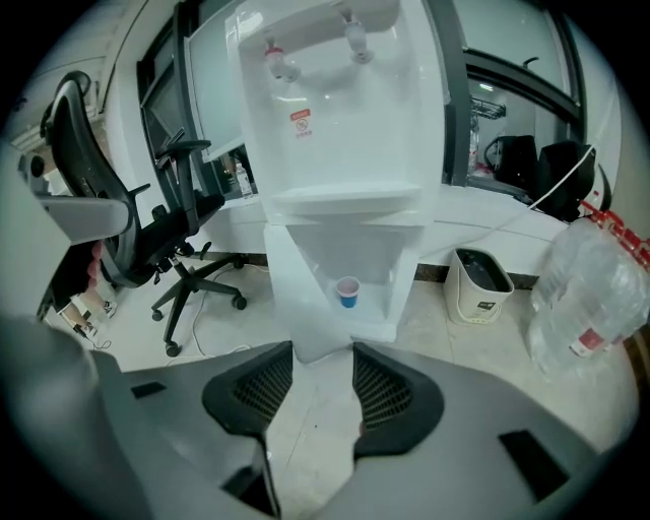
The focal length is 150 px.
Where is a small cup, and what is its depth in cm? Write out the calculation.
Pixel: (348, 285)
Edges: (348, 276), (348, 307)
Span in pixels = 307 − 276 = 31 px
Real span ≈ 9.3 cm
Depth = focal length × real span ÷ span in pixels = 150 × 9.3 ÷ 31 = 45.0 cm
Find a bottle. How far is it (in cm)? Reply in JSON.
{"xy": [242, 178], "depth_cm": 78.1}
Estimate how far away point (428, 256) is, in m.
0.543
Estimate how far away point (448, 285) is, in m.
0.485
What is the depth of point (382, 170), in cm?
19.4
